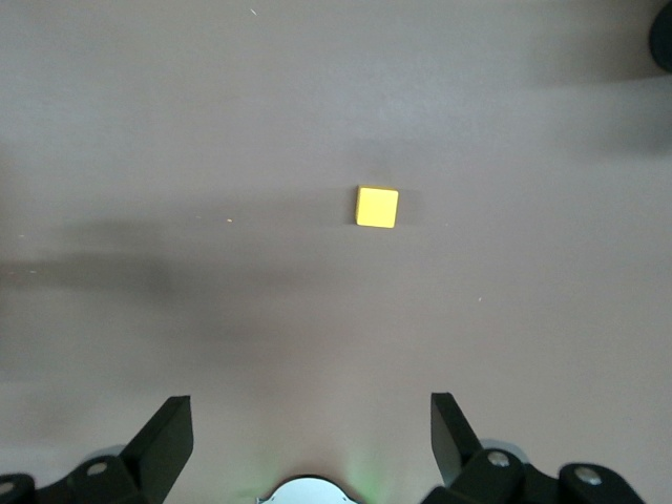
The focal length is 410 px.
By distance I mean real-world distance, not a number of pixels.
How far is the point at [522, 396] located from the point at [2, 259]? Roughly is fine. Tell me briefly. They're about 84 cm apart.
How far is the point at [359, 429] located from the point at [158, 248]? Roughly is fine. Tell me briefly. They're about 44 cm apart.
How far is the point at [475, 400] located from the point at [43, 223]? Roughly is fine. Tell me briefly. They're about 72 cm apart.
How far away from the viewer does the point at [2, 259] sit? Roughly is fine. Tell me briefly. Roughly 61 cm.
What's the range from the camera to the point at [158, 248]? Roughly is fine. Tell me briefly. Looks like 60 cm.
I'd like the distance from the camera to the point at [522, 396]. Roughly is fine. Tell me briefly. 66 cm, roughly.
